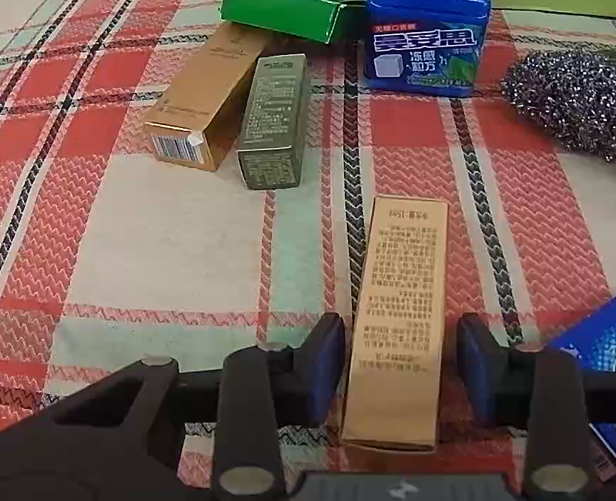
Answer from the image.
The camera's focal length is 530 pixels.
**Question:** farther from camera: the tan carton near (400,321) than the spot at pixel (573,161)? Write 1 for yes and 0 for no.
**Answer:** 0

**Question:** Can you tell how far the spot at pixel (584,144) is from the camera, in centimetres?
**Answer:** 20.6 centimetres from the camera.

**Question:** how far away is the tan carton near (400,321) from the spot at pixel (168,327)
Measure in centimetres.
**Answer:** Close to 8.5 centimetres.

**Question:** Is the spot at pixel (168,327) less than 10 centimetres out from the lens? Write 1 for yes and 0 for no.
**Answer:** 0

